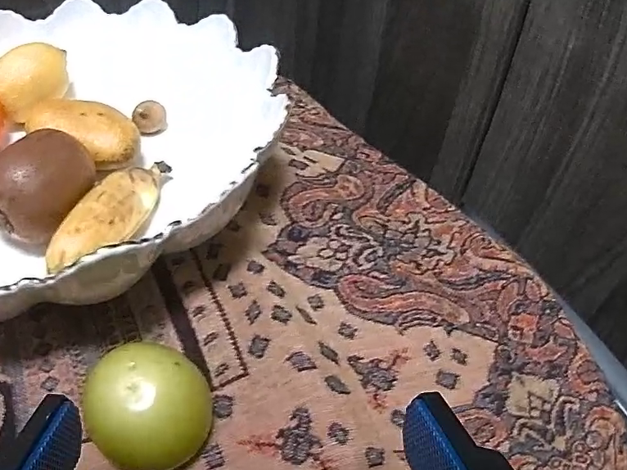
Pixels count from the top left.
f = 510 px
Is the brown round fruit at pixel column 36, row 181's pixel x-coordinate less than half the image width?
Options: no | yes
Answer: yes
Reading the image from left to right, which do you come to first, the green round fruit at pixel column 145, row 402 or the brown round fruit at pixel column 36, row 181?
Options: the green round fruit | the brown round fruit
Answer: the brown round fruit
